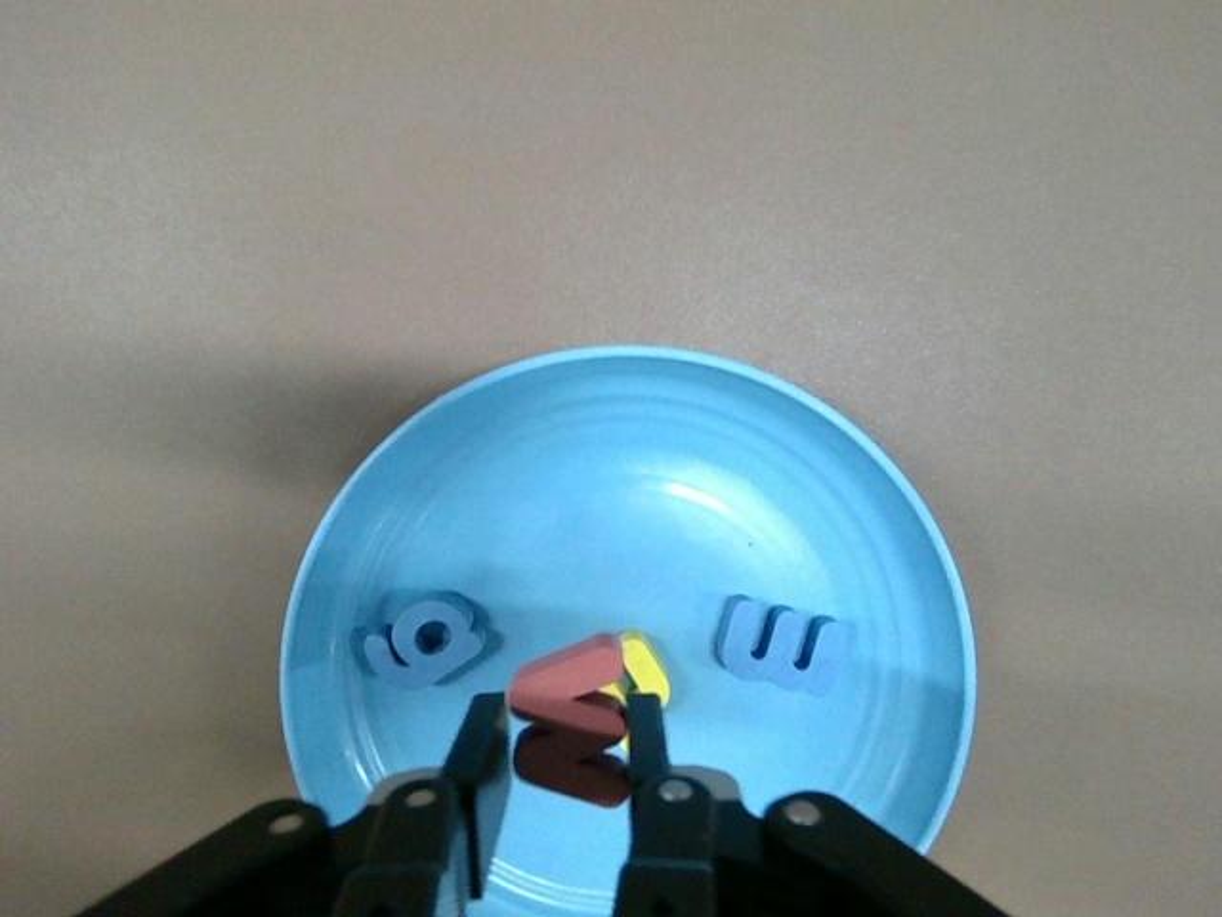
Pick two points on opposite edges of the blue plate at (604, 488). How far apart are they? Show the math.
Real size ≈ 18.5 cm
Opposite edges: (299, 574), (967, 607)
Size in pixels = √((967 - 299)² + (607 - 574)²) = 669 px
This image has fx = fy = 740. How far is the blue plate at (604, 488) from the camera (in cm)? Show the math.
Depth = focal length · real size / size in pixels = 740 · 18.5 / 669 = 20.5 cm
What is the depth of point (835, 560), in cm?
22.4
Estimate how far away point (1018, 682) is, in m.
0.232
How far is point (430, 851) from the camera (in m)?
0.101
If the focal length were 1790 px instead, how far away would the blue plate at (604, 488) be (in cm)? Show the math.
Depth = focal length · real size / size in pixels = 1790 · 18.5 / 669 = 49.5 cm
